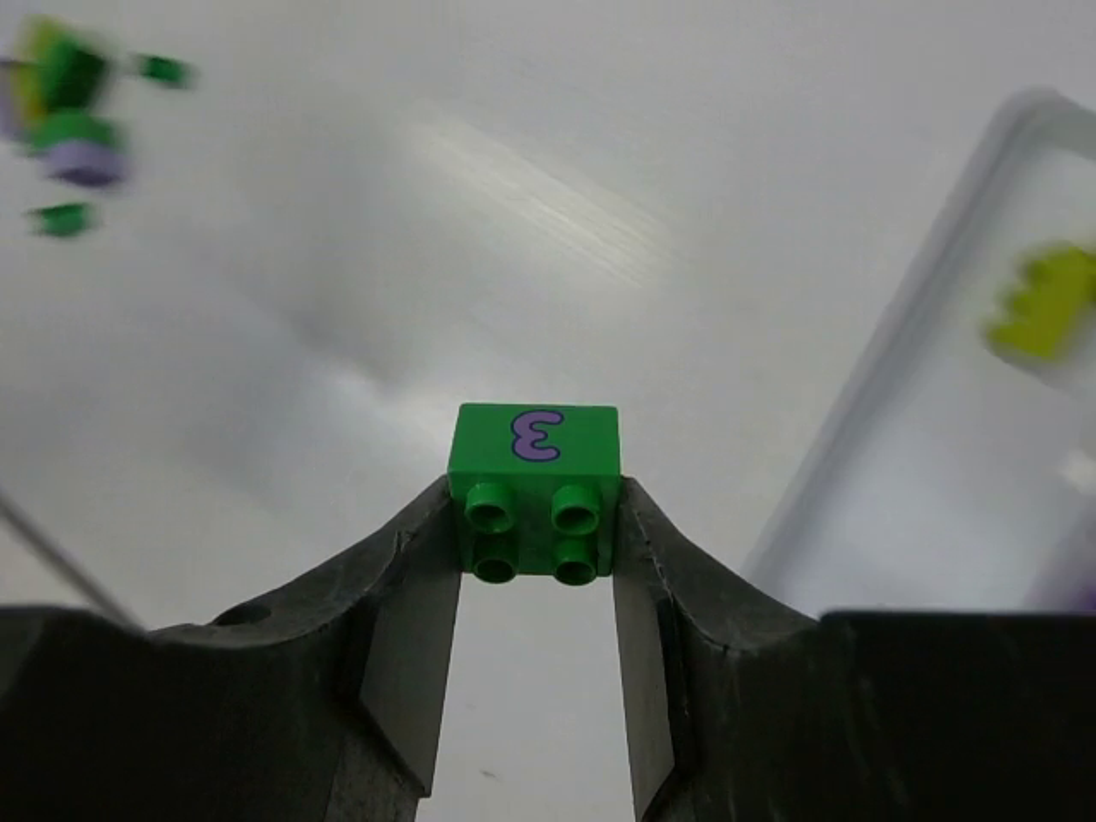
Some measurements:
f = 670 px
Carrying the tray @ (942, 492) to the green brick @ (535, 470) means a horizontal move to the left in the frame.
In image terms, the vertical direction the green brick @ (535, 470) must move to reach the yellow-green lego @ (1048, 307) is up.
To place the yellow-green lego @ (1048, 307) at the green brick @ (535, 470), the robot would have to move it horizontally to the left in the image.
